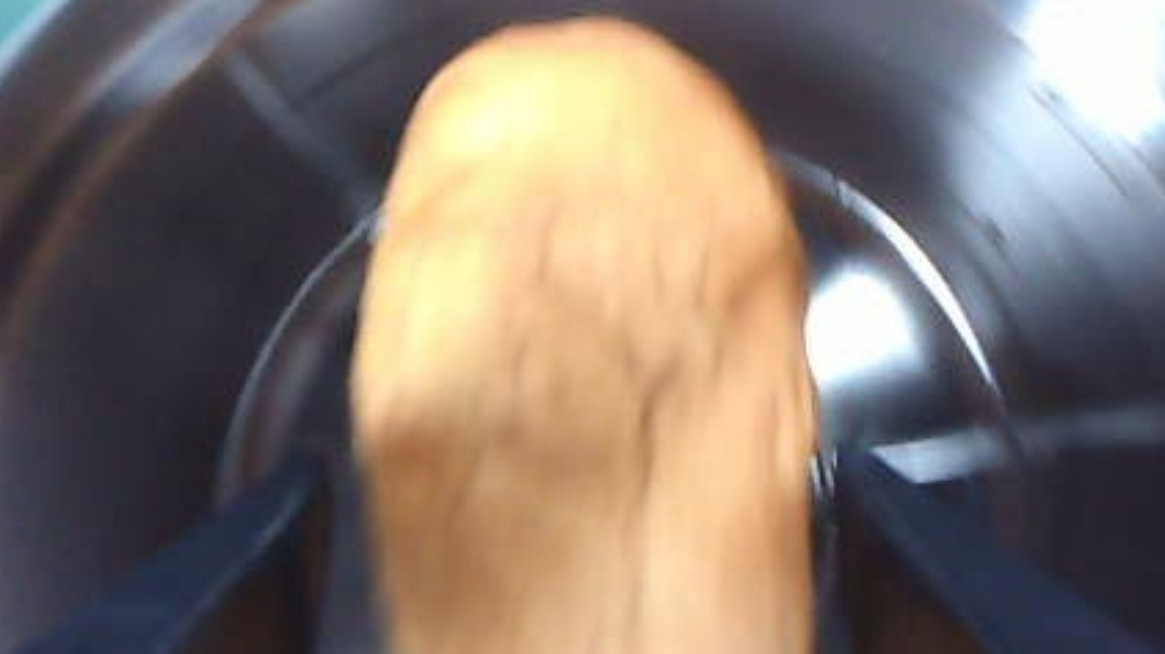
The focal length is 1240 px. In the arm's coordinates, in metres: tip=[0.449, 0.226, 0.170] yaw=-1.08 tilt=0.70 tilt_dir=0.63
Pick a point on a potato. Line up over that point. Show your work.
Potato: at (589, 409)
Where the gripper would land: (586, 490)
Gap right in the image ≈ 0.000 m
Gap up in the image ≈ 0.008 m
Image right, in the arm's axes = (cos(yaw), sin(yaw)) = (cos(-1.08), sin(-1.08)) = (0.471, -0.882)
Image up, in the arm's axes = (-sin(yaw), cos(yaw)) = (0.882, 0.471)
Move = gap right × image right + gap up × image up = 0.000 × (0.471, -0.882) + 0.008 × (0.882, 0.471) = (0.007, 0.004) m
New position = tip + move = (0.449, 0.226) + (0.007, 0.004) = (0.456, 0.230) m
Distance to move = √(0.007² + 0.004²) = 0.008 m
Lined up before moving (within 0.02 m)? 0.008 < 0.02, so yes
